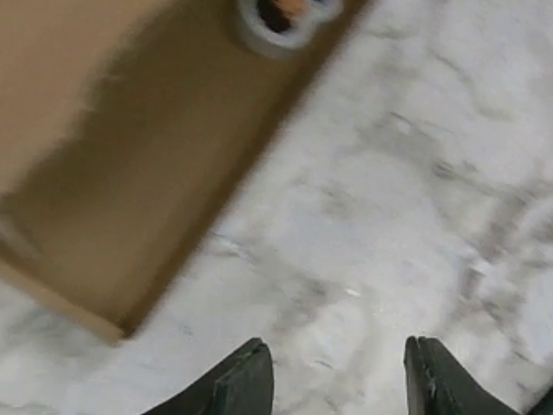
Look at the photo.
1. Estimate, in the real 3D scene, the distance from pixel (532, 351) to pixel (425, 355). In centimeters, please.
21.5 cm
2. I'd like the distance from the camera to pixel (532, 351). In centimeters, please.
30.9 cm
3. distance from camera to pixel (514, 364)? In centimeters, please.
30.4 cm
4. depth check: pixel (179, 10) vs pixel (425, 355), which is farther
pixel (179, 10)
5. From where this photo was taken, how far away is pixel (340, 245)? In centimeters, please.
28.3 cm
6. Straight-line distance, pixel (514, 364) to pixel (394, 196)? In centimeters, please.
10.6 cm
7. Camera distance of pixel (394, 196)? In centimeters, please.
29.6 cm
